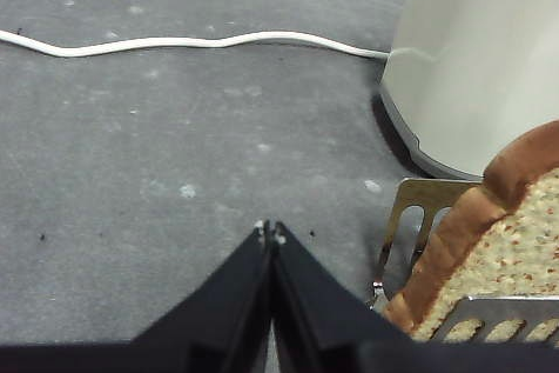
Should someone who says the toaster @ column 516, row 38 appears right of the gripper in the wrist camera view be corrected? no
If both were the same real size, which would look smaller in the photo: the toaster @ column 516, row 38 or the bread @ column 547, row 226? the toaster
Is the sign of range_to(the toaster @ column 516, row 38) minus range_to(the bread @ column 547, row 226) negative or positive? positive
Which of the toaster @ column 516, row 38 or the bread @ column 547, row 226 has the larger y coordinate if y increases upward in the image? the toaster
